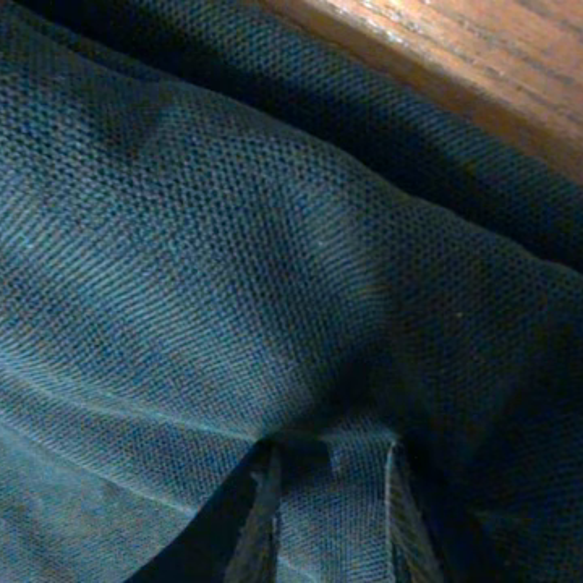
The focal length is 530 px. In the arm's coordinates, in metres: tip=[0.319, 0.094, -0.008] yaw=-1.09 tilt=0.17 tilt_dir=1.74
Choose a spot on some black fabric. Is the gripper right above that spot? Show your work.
Black fabric: pixel (151, 276)
Going straight down, the gripper lands at: (335, 476)
Offset right in the picture ≈ -0.027 m
Offset up in the picture ≈ 0.040 m
Picture right, in the arm's axes = (cos(yaw), sin(yaw)) = (cos(-1.09), sin(-1.09)) = (0.462, -0.887)
Picture up, in the arm's axes = (-sin(yaw), cos(yaw)) = (0.887, 0.462)
Move = offset right × picture right + offset up × picture up = -0.027 × (0.462, -0.887) + 0.040 × (0.887, 0.462) = (0.023, 0.042) m
Goal = tip + move = (0.319, 0.094) + (0.023, 0.042) = (0.342, 0.136) m
Length of the move = √(0.023² + 0.042²) = 0.048 m
Lined up (within 0.02 m)? 0.048 ≥ 0.02, so no
